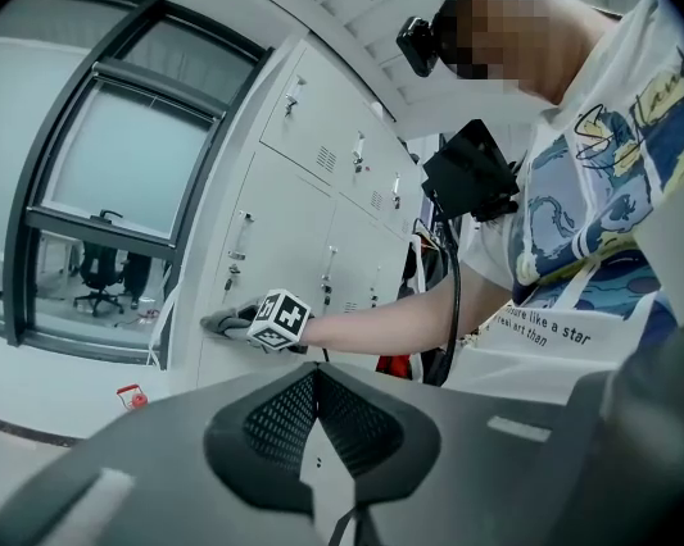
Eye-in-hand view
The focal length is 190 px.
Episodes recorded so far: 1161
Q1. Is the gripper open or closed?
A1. The gripper looks closed, with its jaws meeting at the tips.

Q2. which one is more distant the surface at (270, 223) or the surface at (146, 186)
A2. the surface at (146, 186)

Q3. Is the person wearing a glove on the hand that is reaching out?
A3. Yes, the outstretched hand has a grey glove on it.

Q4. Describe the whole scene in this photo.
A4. A person in a white T-shirt with a colourful print reaches a gloved hand towards a bank of pale metal lockers, with a cube of black-and-white markers at the wrist. To the left is a dark-framed window with an office chair visible through the glass. Dark gripper jaws fill the bottom of the view.

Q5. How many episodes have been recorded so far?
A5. So far, 1161 episodes have been recorded.

Q6. If I'm looking through this camera, how far away is the surface at (403, 99)?
A6. roughly 60.8 in

Q7. What's the range from the camera to the point at (221, 323)?
A7. roughly 14.0 in

